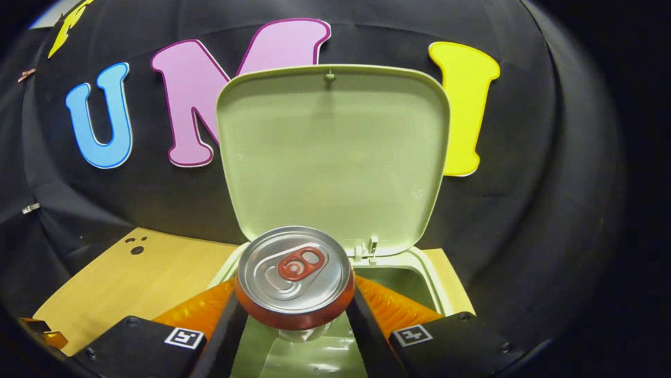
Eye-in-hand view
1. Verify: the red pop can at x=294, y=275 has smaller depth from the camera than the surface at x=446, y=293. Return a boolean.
True
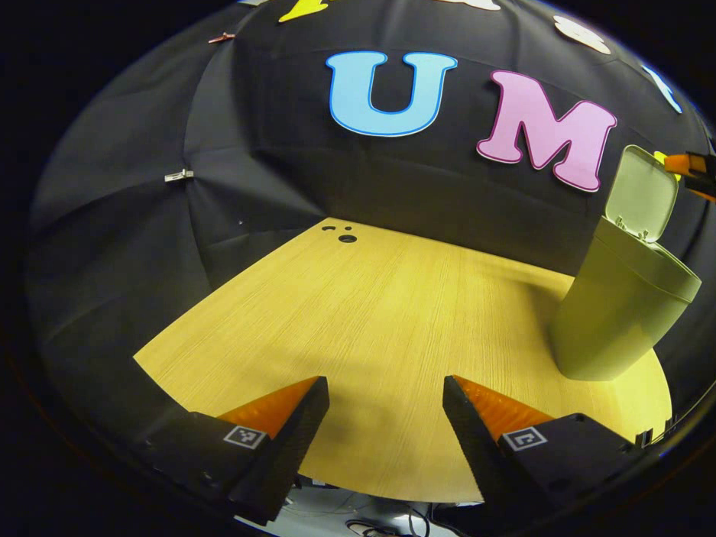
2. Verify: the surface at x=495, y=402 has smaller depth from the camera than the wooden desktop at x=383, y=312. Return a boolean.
True
